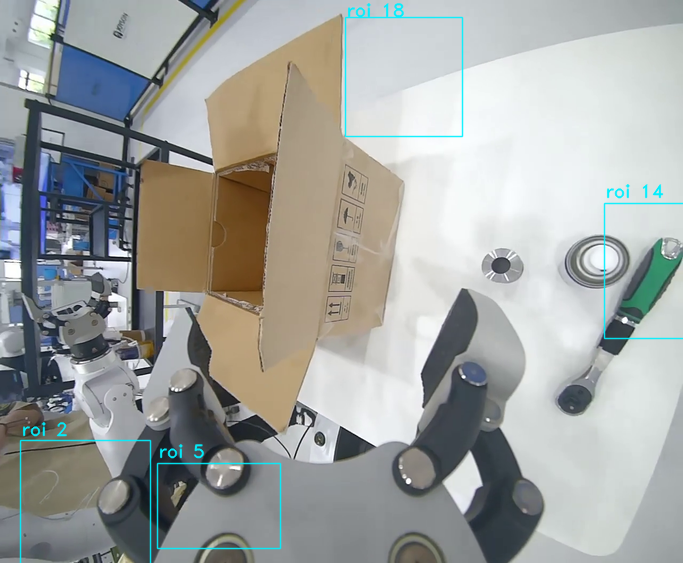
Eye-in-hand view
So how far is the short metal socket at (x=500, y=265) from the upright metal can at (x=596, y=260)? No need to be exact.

97 millimeters.

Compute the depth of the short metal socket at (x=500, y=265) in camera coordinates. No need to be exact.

274 millimeters.

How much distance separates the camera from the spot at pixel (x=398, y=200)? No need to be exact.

395 millimeters.

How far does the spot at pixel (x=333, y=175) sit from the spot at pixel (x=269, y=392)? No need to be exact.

268 millimeters.

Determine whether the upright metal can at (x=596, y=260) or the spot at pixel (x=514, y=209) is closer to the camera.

The upright metal can at (x=596, y=260).

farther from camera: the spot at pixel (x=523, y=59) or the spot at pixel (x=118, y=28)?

The spot at pixel (x=118, y=28).

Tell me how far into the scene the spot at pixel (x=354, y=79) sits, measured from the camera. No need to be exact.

1216 millimeters.

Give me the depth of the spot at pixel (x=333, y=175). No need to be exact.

264 millimeters.

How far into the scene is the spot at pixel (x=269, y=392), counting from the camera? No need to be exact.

329 millimeters.

